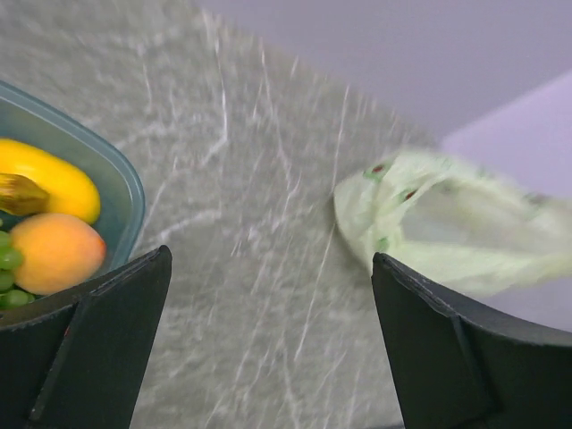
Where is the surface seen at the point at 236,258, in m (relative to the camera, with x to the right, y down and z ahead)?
(-0.071, 0.061, 0.512)

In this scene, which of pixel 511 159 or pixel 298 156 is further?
pixel 511 159

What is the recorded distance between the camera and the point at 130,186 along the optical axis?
1.229 ft

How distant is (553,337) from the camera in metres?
0.07

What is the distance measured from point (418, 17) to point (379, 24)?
2.90 inches

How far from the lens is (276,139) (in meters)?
0.64

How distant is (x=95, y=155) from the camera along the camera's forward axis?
37.0 centimetres

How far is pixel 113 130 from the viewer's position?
46.5 centimetres

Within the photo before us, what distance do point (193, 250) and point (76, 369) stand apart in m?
0.40

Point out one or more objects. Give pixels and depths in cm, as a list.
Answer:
- teal tray (134, 192): 37.4 cm

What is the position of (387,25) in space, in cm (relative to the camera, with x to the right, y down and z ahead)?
(20.1, -37.5, 68.0)

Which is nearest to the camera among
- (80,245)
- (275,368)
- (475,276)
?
(80,245)

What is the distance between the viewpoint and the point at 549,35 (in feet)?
2.32

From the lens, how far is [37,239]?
31.2 cm

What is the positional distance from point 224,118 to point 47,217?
1.069 ft

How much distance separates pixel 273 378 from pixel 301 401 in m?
0.06

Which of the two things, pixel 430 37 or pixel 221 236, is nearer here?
pixel 221 236

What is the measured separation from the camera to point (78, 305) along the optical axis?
8.6cm
